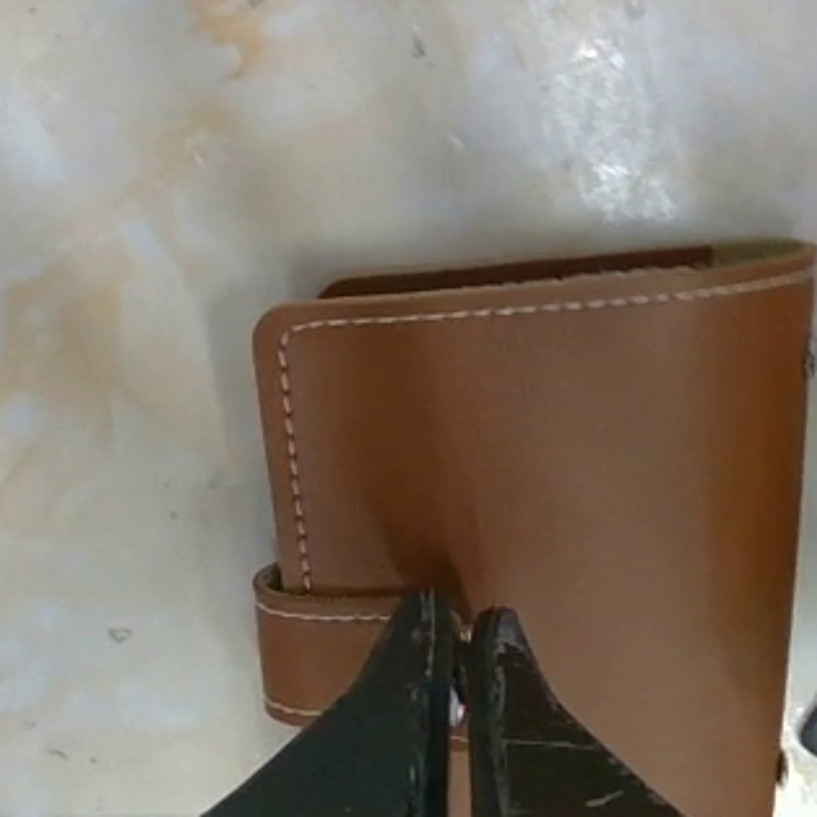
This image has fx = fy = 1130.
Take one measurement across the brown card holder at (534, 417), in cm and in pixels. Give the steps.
True size ≈ 7.8 cm
Edge pixels: (278, 515), (794, 549)
Apparent size = √((794 − 278)² + (549 − 515)²) = 517 px
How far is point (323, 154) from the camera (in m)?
0.147
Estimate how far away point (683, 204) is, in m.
0.161
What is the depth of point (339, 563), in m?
0.157
